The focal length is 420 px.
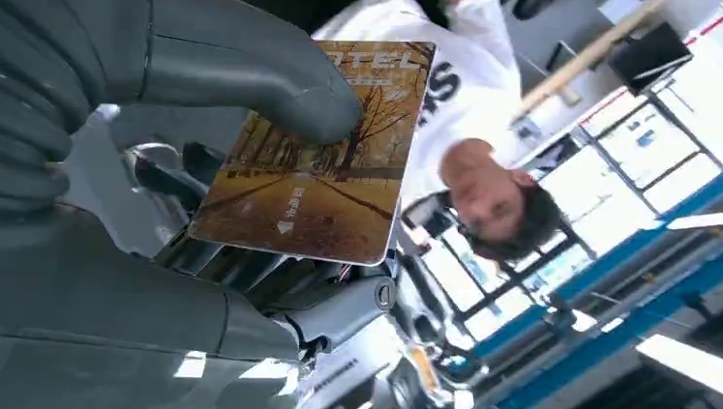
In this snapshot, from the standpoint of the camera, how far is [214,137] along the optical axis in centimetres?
219.4

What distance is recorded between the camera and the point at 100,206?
121.9 centimetres

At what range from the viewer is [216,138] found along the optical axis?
2.213 metres

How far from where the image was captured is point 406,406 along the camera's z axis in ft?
14.950

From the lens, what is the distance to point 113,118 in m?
1.651
